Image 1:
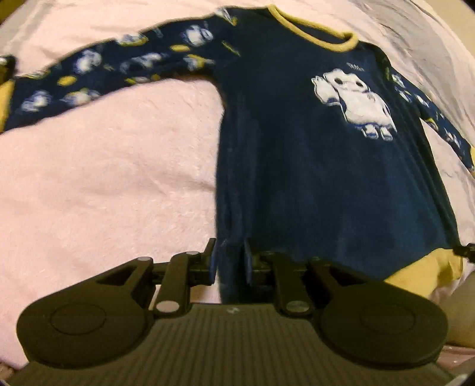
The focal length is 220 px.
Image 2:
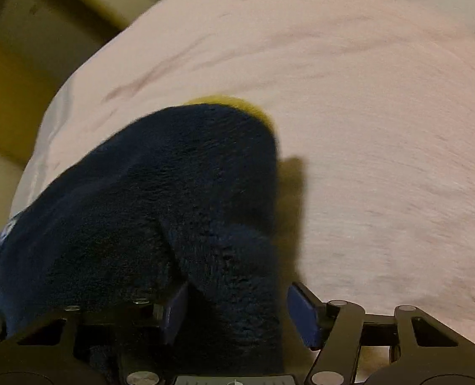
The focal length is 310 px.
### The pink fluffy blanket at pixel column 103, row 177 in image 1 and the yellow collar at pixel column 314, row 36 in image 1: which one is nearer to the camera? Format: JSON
{"value": "pink fluffy blanket"}

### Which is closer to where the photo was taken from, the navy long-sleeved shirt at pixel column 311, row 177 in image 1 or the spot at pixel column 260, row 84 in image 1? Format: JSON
{"value": "navy long-sleeved shirt at pixel column 311, row 177 in image 1"}

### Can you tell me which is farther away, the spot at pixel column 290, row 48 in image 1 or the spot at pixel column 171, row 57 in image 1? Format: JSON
{"value": "spot at pixel column 290, row 48 in image 1"}

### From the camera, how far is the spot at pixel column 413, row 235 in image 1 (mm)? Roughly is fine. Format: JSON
{"value_mm": 236}

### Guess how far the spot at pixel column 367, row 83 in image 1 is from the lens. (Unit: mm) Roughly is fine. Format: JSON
{"value_mm": 333}

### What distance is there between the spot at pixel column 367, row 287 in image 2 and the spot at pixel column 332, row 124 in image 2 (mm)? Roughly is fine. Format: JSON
{"value_mm": 148}

